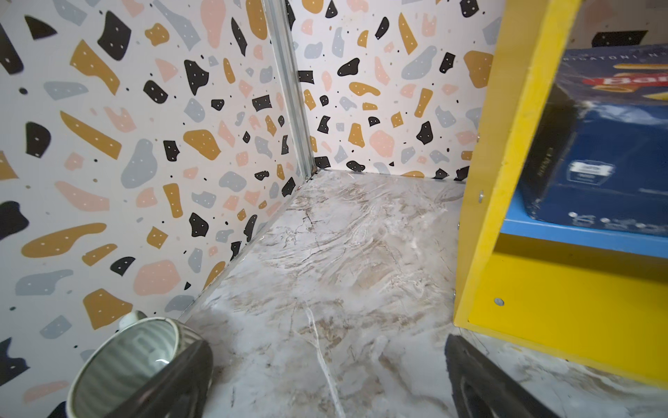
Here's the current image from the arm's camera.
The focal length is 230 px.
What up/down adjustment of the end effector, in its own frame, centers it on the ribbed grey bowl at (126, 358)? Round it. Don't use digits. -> Down five inches.
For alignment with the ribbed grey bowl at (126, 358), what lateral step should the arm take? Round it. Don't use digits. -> Left eight inches.
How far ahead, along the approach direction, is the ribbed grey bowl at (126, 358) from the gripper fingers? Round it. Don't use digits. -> Four inches.
